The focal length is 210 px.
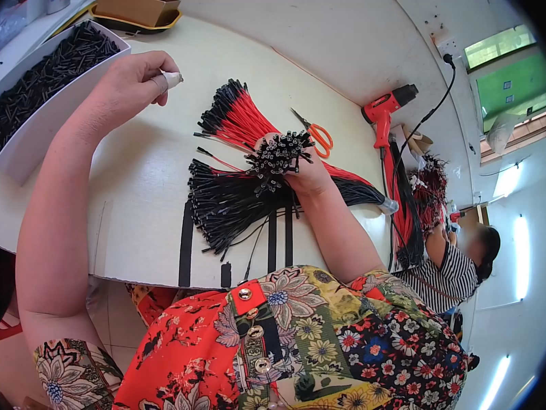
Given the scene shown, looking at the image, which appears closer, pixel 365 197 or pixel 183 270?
pixel 183 270

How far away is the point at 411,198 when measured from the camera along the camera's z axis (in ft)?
2.070

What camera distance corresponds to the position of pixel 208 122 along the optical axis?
288 millimetres

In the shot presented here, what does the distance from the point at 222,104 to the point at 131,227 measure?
22.2 centimetres

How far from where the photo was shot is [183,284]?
0.735ft

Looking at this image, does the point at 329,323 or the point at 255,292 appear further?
the point at 255,292

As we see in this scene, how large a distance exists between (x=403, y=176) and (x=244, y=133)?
2.075 ft

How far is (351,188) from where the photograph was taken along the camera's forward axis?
0.429 m

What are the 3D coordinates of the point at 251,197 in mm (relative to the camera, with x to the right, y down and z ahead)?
(-30, -10, 298)

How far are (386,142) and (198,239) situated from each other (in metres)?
0.664

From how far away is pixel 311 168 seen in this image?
0.270m

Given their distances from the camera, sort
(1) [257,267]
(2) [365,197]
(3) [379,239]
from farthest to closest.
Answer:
(3) [379,239], (2) [365,197], (1) [257,267]

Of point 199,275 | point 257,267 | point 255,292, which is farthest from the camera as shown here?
point 257,267

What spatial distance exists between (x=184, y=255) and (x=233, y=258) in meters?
0.067

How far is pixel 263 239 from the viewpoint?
1.010 feet

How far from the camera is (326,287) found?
0.211 m

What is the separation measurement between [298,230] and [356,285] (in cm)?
13.3

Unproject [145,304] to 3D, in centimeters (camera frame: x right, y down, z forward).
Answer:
(-26.5, 21.2, 34.7)

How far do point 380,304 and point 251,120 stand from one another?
0.321 meters

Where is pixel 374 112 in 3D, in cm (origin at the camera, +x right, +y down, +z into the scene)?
(37.6, -33.8, 65.3)

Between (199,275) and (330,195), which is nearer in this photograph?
(199,275)

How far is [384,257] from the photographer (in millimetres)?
524

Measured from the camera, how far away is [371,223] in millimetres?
517
